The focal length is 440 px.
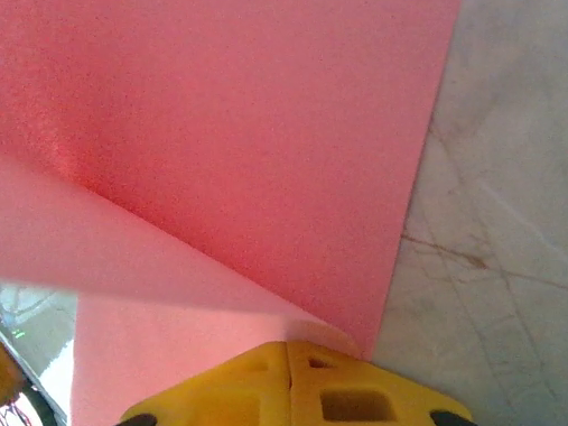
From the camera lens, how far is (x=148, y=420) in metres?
0.063

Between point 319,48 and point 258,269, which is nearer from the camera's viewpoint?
point 319,48

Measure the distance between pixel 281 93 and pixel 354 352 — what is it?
0.045 meters

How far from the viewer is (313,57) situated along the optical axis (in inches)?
2.36

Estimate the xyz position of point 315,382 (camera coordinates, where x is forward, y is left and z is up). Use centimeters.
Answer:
(7.2, -0.5, -2.8)

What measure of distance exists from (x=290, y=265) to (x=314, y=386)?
20 millimetres

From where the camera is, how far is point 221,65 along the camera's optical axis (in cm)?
7.2

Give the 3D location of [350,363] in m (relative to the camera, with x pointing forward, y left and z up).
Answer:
(0.077, -0.011, -0.026)

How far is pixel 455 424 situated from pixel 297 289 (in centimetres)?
3.1

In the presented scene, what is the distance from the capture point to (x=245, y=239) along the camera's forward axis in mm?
83

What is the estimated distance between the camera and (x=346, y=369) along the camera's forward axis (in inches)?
2.99

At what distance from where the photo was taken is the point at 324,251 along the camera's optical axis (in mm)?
70

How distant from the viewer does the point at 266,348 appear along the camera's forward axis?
87 millimetres

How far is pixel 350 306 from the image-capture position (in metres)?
0.071

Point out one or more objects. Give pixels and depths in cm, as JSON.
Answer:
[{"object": "paper", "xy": [214, 98], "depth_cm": 7.5}]

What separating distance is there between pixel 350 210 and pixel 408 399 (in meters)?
0.029
